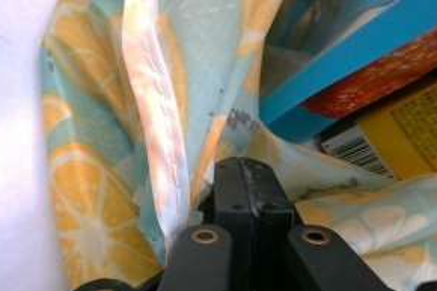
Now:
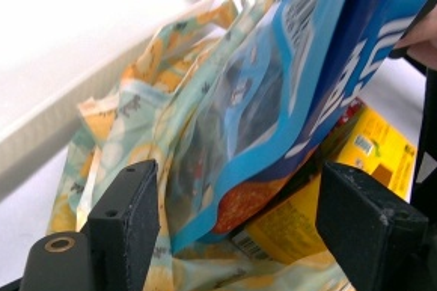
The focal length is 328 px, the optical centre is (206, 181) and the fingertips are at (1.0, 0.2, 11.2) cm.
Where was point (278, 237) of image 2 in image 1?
[427, 135]
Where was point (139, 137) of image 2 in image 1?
out of view
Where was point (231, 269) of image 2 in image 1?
[343, 173]
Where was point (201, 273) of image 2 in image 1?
[302, 166]
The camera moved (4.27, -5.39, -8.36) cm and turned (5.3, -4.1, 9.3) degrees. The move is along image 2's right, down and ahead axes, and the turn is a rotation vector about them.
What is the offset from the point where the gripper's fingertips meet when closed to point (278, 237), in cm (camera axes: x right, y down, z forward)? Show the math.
Match in image 1: (427, 135)
Lens distortion: small
With the camera's turn undone = (427, 135) rotated by (-5.3, 4.1, -9.3) degrees = (451, 126)
Disparity in x = 451 - 278 = 173 px
Pixels from centre = 451 - 206 = 245 px
Depth = (focal length * move right - pixels from centre * move ahead) / disparity = (328 * 4.27 - 245 * (-8.36)) / 173 = (1400.56 - (-2048.2)) / 173 = 3448.76 / 173 = 19.9 cm
Right of the camera = (x - centre x) * depth / focal length = (278 - 206) * 19.9 / 328 = 4.4 cm
Down from the camera = (y - centre y) * depth / focal length = (237 - 181) * 19.9 / 328 = 3.4 cm
Offset = (right, down, depth) - fingertips = (4.4, 3.4, 19.9) - (1.0, 0.2, 11.2) = (3.4, 3.2, 8.7) cm
Would the fingertips close on that exact spot? no
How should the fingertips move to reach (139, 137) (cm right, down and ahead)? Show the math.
Match in image 1: out of view, so can't triangulate
Estimated depth ≈ 17.0 cm
Right of the camera = (x - centre x) * depth / focal length = (139 - 206) * 17.0 / 328 = -3.5 cm
Down from the camera = (y - centre y) * depth / focal length = (137 - 181) * 17.0 / 328 = -2.3 cm
Offset = (right, down, depth) - fingertips = (-3.5, -2.3, 17.0) - (1.0, 0.2, 11.2) = (-4.5, -2.5, 5.8) cm
Would the fingertips close on that exact spot? no
